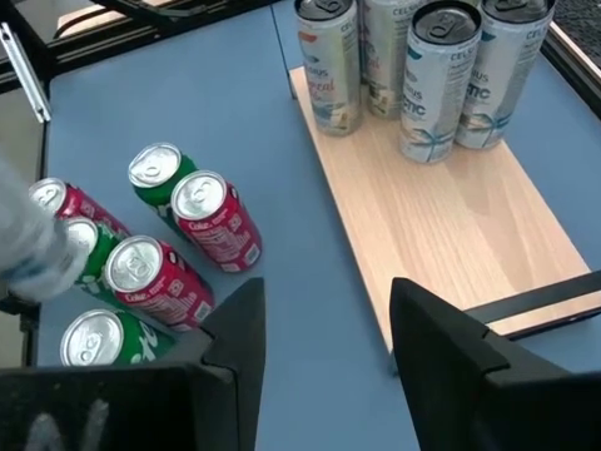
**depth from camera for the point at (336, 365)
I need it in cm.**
Around 40 centimeters.

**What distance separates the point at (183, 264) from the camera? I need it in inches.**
It's roughly 15 inches from the lens.

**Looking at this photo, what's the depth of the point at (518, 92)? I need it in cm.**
I'd say 38 centimeters.

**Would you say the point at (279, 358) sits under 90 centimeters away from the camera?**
yes

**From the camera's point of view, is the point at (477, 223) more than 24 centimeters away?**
yes

